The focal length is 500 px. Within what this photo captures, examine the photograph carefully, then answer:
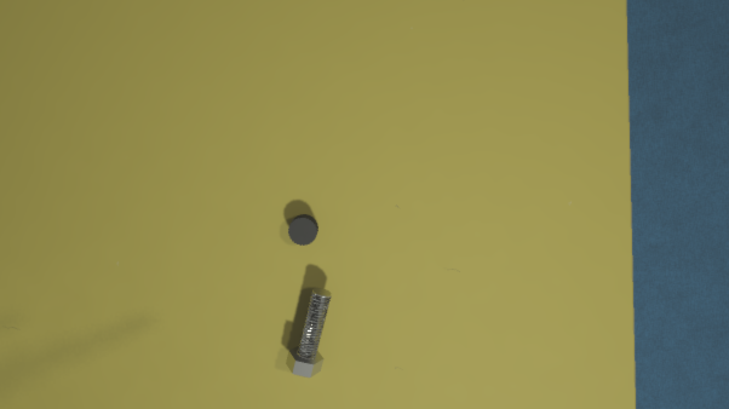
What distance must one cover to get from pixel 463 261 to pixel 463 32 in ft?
0.576

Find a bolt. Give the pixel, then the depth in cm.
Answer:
(310, 338), 38.8 cm

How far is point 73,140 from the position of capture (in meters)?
0.375

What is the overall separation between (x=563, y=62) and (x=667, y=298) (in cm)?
112.0

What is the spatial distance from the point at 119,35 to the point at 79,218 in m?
0.142

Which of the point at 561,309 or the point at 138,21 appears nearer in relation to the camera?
the point at 138,21

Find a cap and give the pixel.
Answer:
[303,230]

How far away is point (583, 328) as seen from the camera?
0.409 metres

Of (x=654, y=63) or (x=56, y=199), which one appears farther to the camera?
(x=654, y=63)

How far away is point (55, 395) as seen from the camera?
1.373ft

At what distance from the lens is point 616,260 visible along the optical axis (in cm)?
39.7

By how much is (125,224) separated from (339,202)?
16.8cm

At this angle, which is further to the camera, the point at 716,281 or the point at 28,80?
the point at 716,281

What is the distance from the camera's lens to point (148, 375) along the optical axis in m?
0.415

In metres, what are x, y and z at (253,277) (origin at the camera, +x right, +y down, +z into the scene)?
(-0.088, 0.059, 0.398)

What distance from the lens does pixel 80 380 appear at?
1.364 feet

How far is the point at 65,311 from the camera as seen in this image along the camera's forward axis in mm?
403

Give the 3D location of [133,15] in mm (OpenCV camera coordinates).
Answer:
(-165, -135, 356)

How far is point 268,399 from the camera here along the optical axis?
0.421 meters
